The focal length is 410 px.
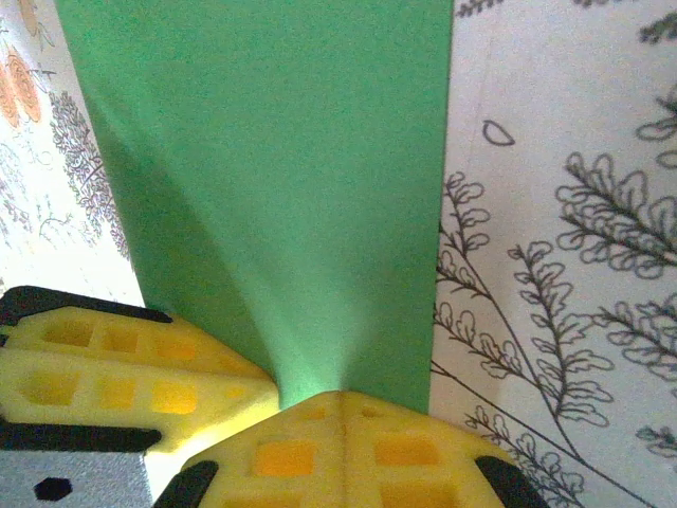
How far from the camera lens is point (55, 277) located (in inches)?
10.76

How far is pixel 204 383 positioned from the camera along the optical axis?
9.9cm

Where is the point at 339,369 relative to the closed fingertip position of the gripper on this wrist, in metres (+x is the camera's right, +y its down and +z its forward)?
(-0.002, -0.010, -0.003)

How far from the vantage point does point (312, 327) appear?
91mm

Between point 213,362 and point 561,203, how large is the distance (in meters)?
0.093

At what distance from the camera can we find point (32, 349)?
8.8cm

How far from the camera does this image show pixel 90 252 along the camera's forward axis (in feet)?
0.629

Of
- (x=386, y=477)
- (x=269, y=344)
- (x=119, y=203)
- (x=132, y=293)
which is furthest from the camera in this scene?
(x=132, y=293)

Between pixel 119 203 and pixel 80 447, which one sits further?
pixel 119 203

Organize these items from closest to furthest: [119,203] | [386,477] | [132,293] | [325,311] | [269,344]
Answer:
[386,477] < [325,311] < [269,344] < [119,203] < [132,293]

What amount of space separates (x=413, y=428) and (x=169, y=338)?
0.237 feet

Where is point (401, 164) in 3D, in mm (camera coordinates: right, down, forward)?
(9, -13, 61)

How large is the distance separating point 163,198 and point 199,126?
3.5 centimetres

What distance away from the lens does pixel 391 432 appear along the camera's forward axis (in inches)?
2.79

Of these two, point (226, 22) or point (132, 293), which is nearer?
point (226, 22)

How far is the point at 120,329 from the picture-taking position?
0.348 ft

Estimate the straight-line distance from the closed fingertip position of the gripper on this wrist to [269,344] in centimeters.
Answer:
2.7

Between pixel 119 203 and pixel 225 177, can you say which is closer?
pixel 225 177

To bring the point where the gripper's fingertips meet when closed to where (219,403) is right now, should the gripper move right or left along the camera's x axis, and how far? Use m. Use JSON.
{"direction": "left", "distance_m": 0.030}

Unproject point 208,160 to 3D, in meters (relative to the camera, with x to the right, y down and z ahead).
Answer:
(-0.031, -0.021, 0.095)

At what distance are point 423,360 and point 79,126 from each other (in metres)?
0.141

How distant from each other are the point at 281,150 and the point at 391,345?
4.1cm

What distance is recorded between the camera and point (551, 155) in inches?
1.84

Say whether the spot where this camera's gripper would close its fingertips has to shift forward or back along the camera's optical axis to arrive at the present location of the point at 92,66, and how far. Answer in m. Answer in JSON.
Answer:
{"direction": "forward", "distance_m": 0.025}

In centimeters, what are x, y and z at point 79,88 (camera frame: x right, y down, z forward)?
(-8.3, -5.3, 13.0)

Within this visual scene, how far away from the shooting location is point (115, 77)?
112mm

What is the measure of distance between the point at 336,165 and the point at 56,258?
251 mm
